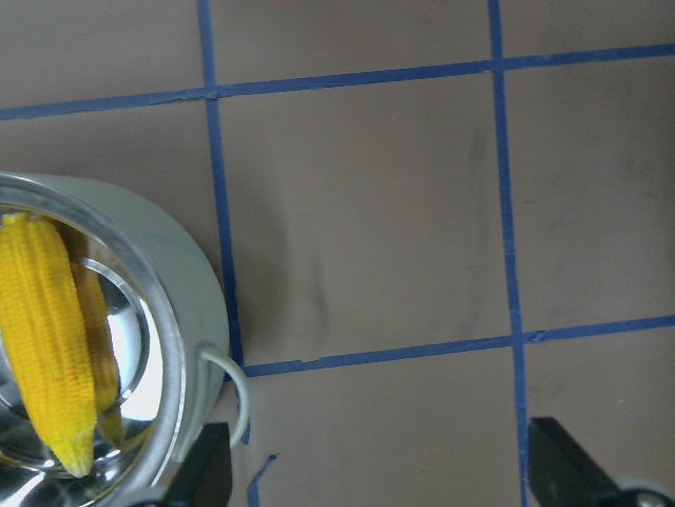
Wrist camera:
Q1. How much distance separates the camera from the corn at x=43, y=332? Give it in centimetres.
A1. 32 centimeters.

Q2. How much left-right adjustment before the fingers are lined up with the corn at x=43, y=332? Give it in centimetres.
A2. 21 centimeters left.

